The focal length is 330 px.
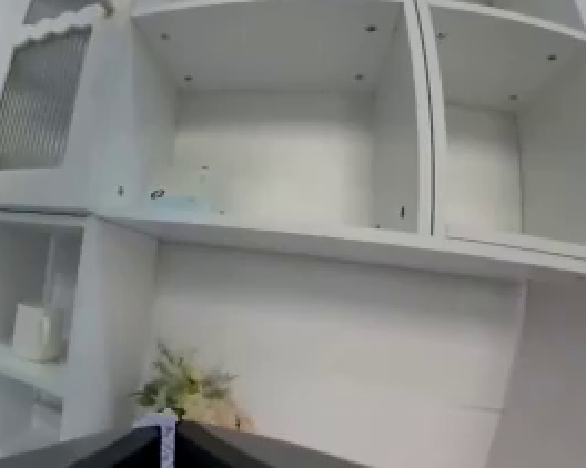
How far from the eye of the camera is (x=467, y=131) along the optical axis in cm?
63.7

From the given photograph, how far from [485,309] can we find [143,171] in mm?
635

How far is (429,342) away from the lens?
58.9 centimetres

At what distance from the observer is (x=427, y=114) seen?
1.293ft

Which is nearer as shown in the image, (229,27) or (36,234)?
(229,27)

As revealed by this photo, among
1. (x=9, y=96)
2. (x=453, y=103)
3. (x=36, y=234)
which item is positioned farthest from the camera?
(x=453, y=103)

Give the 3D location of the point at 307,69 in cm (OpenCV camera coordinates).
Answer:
(3.6, -28.5, 58.3)

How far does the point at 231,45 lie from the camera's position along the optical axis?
1.680ft

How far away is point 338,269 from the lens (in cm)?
61.1

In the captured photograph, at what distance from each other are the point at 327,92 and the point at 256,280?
0.38 meters

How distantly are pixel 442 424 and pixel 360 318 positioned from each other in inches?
9.77

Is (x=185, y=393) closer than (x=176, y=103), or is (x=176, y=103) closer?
(x=185, y=393)

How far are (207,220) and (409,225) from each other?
0.23 metres

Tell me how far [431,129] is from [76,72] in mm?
477

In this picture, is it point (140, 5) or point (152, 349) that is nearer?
point (140, 5)

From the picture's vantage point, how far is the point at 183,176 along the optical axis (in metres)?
0.49

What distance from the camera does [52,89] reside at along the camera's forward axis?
399mm

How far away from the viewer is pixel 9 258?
0.48 metres

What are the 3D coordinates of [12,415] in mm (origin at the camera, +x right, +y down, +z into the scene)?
(-558, 387, 468)

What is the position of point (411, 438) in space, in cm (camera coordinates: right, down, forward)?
(23.3, 35.1, 56.1)

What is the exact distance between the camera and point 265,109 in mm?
646

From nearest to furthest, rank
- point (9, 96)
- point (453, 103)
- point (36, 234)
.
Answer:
point (9, 96) < point (36, 234) < point (453, 103)

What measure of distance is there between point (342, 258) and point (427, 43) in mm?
337
